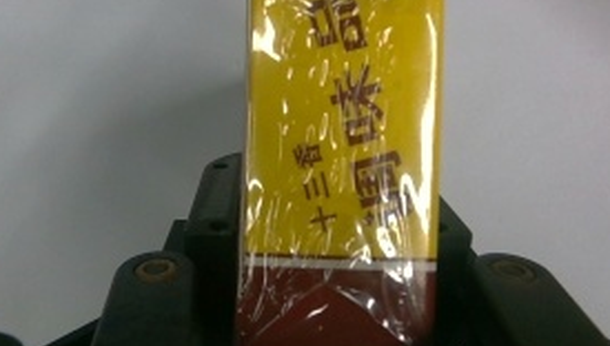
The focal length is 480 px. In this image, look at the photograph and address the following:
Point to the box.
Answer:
[340,125]

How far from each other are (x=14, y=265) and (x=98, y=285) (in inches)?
1.29

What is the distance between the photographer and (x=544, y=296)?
0.070 metres

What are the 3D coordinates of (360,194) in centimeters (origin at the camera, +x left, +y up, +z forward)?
(-0.8, -0.3, 7.4)

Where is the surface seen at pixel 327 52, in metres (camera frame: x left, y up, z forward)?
(-0.003, 0.018, 0.073)

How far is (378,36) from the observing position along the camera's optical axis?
73 millimetres

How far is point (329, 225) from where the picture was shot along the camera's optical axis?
73 millimetres

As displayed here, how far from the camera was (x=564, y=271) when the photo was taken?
0.185 meters

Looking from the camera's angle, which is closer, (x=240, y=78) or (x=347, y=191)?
(x=347, y=191)

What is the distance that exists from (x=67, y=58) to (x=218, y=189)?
4.50 inches

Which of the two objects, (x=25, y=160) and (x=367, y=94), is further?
(x=25, y=160)

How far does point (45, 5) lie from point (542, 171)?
0.195m

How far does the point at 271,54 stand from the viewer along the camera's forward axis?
0.238 ft

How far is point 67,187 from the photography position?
172mm

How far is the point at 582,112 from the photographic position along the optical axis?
186 millimetres

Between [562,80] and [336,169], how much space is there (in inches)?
5.82

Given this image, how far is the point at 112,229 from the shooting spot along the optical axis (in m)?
0.173
